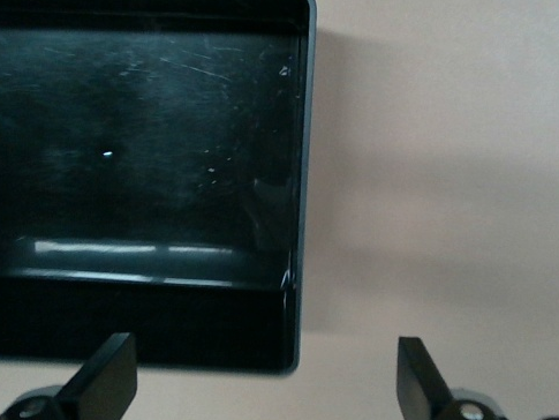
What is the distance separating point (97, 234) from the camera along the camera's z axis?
38.6 cm

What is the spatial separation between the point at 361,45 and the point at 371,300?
0.696 feet

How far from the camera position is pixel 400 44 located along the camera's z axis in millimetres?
322

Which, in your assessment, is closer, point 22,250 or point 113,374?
point 113,374

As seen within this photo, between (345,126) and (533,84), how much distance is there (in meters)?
0.15

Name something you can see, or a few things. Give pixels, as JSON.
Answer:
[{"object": "black box", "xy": [299, 184]}]

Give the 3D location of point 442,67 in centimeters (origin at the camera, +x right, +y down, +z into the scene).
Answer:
(12.3, -10.7, 32.5)

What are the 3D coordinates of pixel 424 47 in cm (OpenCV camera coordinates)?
(10.9, -12.1, 32.2)

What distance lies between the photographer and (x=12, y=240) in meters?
0.39

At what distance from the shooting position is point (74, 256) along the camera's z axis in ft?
1.29

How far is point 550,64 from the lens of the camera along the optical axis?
31.9 centimetres

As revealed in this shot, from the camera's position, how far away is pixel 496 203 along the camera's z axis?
35.5 centimetres

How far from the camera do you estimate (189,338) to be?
1.066 ft

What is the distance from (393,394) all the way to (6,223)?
374 mm

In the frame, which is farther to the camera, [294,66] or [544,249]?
[544,249]

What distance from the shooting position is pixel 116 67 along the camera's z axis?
341mm

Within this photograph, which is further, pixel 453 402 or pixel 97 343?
pixel 97 343

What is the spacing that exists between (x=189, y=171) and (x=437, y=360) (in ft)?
0.90
